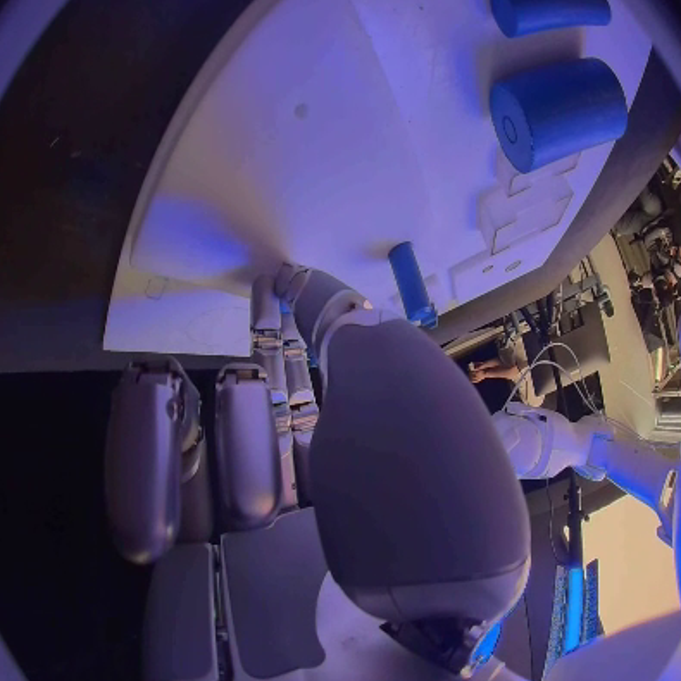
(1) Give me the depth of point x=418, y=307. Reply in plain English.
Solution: Looks like 12.7 centimetres.
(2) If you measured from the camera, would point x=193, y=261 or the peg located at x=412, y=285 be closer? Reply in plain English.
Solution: Point x=193, y=261.
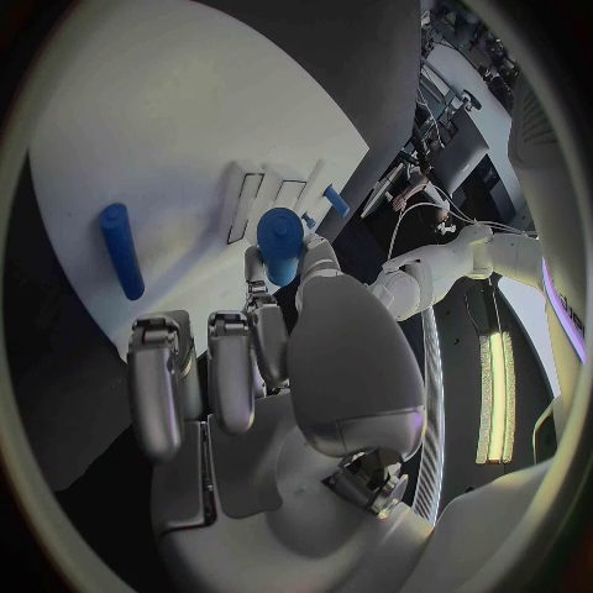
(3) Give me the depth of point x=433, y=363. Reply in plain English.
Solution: Looks like 191.8 centimetres.
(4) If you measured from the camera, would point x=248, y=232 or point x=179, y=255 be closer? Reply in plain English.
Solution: Point x=179, y=255.
